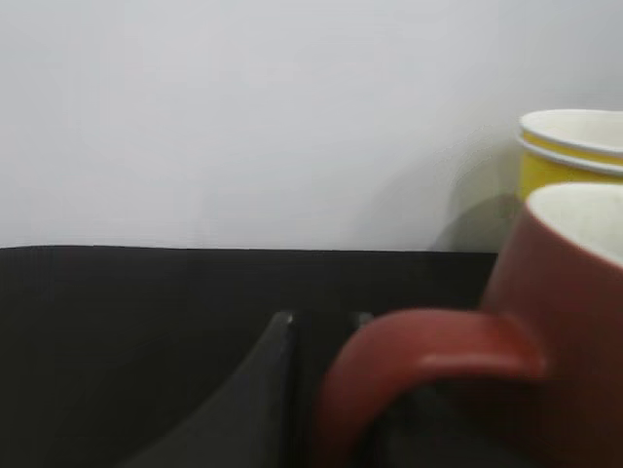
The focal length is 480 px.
[request] How far is the surface at (x=101, y=341) from where the picture was taken, in cm?
[reply] 19.8
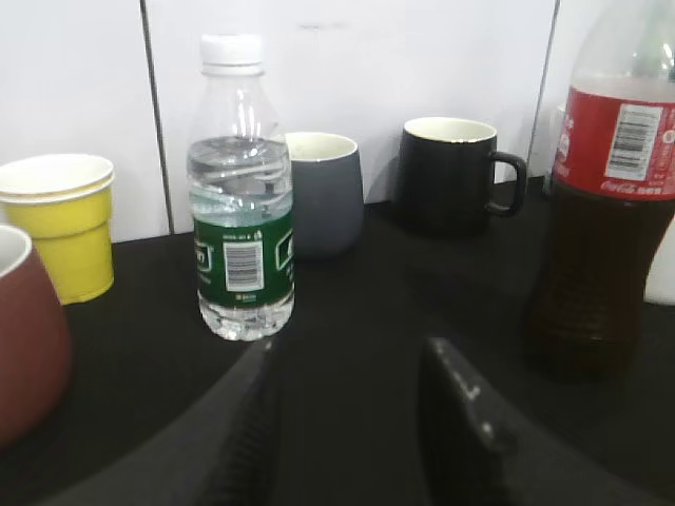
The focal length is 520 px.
[request] How far is the surface at (x=574, y=227) from where the picture was taken, in cm?
[reply] 25.3
